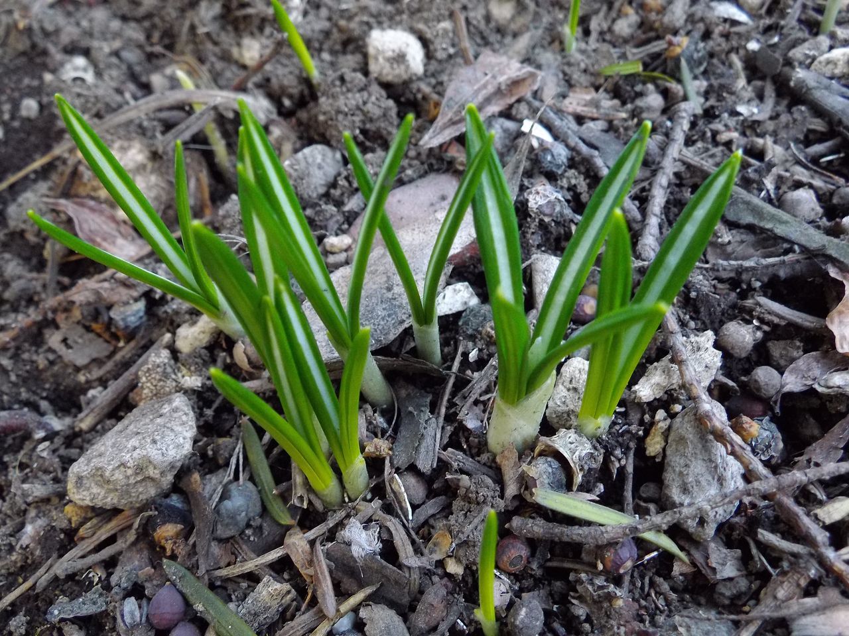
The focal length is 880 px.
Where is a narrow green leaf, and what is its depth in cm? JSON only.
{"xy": [676, 264], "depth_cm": 17.9}
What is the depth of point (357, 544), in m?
0.20
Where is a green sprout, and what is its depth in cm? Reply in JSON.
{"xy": [560, 297], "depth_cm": 18.8}
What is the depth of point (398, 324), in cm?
23.4
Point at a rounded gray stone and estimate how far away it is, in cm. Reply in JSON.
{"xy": [136, 456], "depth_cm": 21.6}
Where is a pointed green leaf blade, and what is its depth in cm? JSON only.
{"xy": [126, 193], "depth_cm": 21.6}
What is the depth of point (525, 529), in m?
0.20
